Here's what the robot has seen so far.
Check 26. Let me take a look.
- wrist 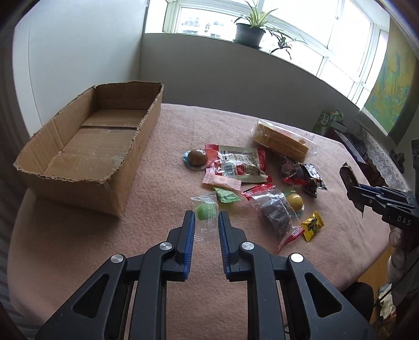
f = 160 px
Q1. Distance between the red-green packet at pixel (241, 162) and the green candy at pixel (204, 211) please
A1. approximately 12.7 cm

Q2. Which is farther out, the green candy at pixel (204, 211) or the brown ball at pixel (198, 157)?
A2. the brown ball

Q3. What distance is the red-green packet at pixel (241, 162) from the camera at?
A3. approximately 23.5 cm

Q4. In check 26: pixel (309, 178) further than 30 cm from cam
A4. no

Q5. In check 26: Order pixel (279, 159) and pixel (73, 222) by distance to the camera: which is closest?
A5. pixel (73, 222)

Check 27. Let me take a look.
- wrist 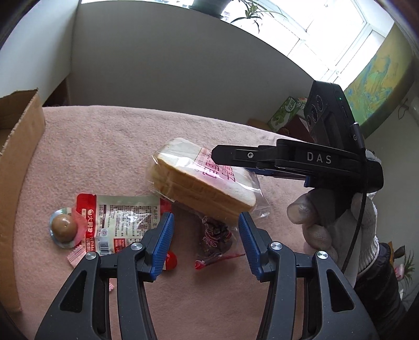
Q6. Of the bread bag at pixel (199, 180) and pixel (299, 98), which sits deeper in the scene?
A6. pixel (299, 98)

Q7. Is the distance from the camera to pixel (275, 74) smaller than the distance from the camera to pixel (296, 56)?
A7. yes

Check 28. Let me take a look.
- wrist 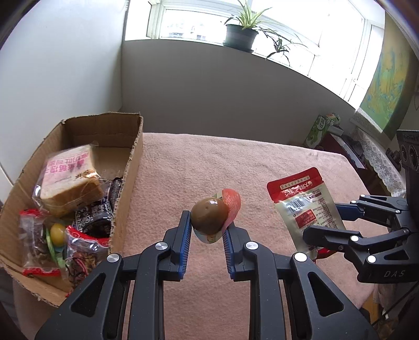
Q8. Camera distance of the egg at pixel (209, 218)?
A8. approximately 10.5 cm

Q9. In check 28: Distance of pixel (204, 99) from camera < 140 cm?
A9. yes

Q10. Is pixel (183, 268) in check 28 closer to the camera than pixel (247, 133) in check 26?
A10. yes

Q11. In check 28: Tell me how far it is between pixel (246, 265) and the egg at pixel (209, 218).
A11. approximately 4.3 cm

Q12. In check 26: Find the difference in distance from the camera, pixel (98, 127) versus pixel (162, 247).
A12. approximately 16.9 cm

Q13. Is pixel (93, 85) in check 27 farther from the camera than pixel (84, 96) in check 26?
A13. yes

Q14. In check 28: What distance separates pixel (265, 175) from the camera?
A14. approximately 27.7 cm

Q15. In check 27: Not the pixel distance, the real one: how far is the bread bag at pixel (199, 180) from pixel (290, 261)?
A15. approximately 9.1 cm

